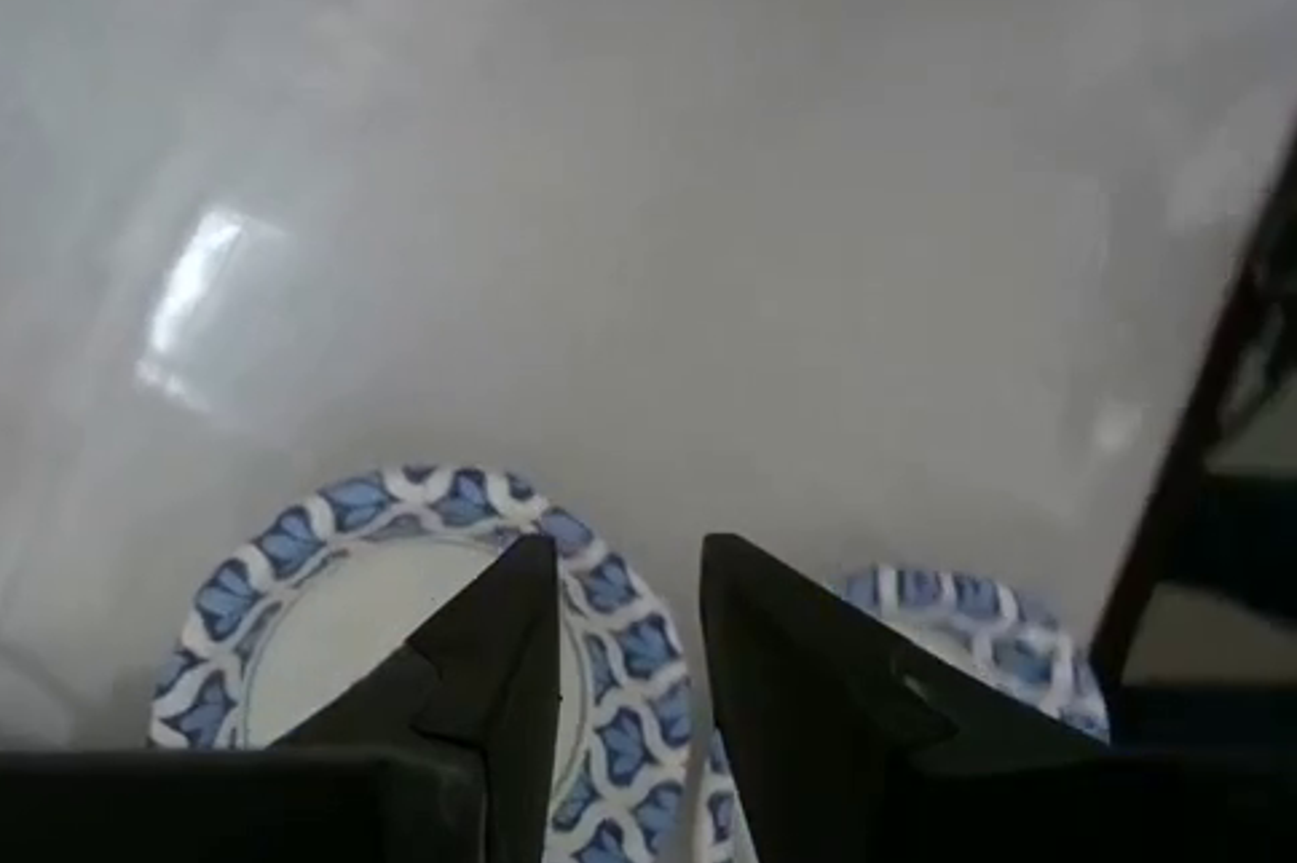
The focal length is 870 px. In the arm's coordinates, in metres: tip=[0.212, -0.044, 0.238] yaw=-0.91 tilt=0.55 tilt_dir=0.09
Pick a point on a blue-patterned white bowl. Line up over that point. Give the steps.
Blue-patterned white bowl: at (419, 502)
Where the gripper would land: (394, 539)
Offset right in the image ≈ 0.006 m
Offset up in the image ≈ 0.012 m
Image right, in the arm's axes = (cos(yaw), sin(yaw)) = (cos(-0.91), sin(-0.91)) = (0.614, -0.790)
Image up, in the arm's axes = (-sin(yaw), cos(yaw)) = (0.790, 0.614)
Move = offset right · image right + offset up · image up = 0.006 · (0.614, -0.790) + 0.012 · (0.790, 0.614) = (0.013, 0.003) m
Target = tip + move = (0.212, -0.044) + (0.013, 0.003) = (0.225, -0.041) m
Distance to move = √(0.013² + 0.003²) = 0.013 m
Already lined up (within 0.02 m)? 0.013 < 0.02, so yes
